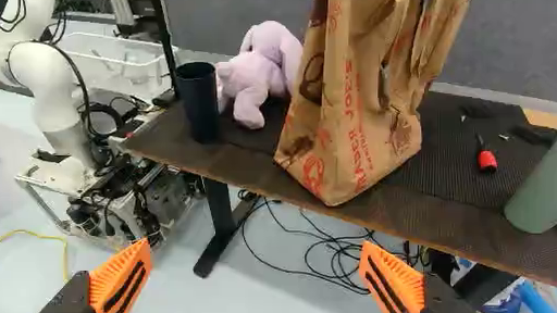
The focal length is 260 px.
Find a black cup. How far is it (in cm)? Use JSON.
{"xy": [198, 80], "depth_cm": 52.9}
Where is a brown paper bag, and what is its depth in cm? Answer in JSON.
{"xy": [378, 45], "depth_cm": 36.4}
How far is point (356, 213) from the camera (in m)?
0.47
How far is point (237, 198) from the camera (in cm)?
139.8
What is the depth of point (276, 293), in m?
1.01
